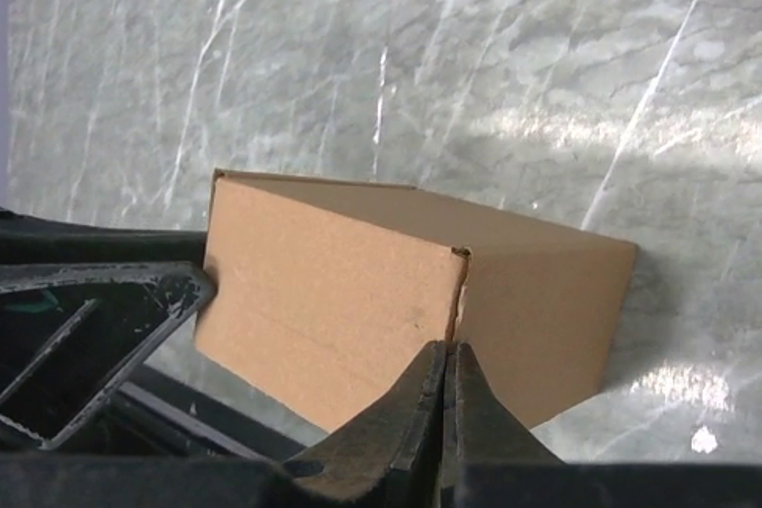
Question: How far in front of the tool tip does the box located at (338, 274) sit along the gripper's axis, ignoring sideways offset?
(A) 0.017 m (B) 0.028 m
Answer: B

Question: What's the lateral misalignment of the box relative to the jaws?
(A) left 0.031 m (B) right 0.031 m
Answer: A

